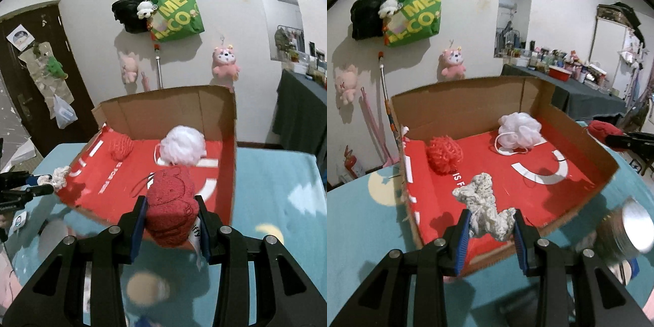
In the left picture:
Operator: Depth estimate for the surface at 77,97, please. In millimeters, please.
Robot: The surface at 77,97 sits about 1339 mm away.
Operator: The red fuzzy cloth at 172,206 is how far from the camera in millimeters?
Robot: Roughly 98 mm.
Operator: dist the surface at 245,80 to the red fuzzy cloth at 172,206 in millimeters?
Robot: About 1146 mm apart.
Operator: Give the depth of the surface at 243,139 relative to the camera. In millimeters, please.
Robot: Around 1244 mm.
Operator: Checking: how far is the surface at 236,42 from the surface at 243,139 in millimeters?
Robot: Best guess: 833 mm.
